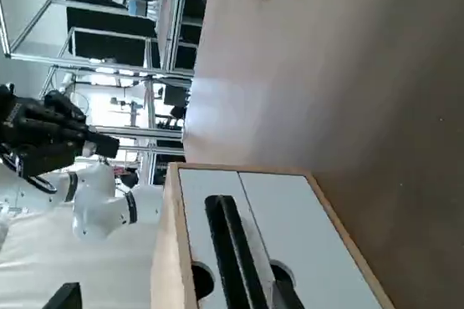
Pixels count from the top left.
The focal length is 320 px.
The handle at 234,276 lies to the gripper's right.
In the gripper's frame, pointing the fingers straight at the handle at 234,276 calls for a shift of 0.04 m to the right and 0.06 m down.
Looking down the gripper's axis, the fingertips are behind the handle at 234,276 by 0.13 m.
